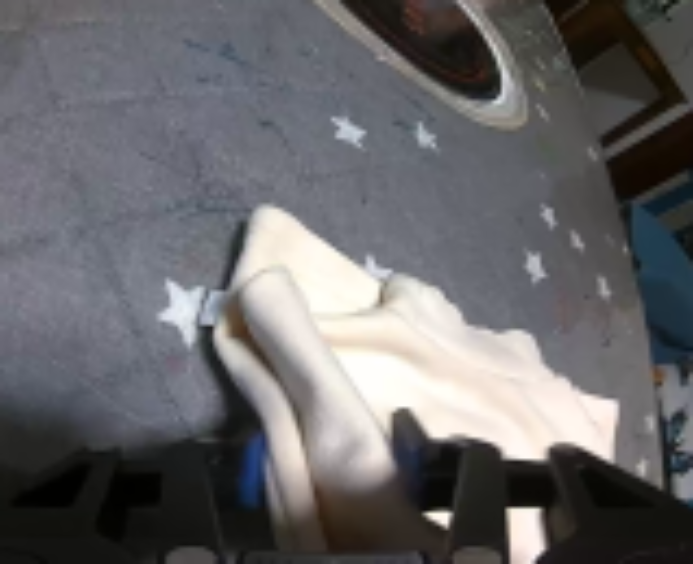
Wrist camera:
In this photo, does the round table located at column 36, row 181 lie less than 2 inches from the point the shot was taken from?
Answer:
Nope
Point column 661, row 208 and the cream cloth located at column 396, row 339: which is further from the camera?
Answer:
Point column 661, row 208
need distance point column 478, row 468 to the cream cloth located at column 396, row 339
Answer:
3.8 inches
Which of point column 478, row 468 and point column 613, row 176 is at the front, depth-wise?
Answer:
Point column 478, row 468
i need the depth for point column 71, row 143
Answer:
6.5 inches
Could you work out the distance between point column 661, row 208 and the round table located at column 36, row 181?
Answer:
133.2 inches
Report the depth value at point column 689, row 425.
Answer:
44.2 inches
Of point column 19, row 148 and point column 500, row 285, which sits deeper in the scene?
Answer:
Point column 500, row 285
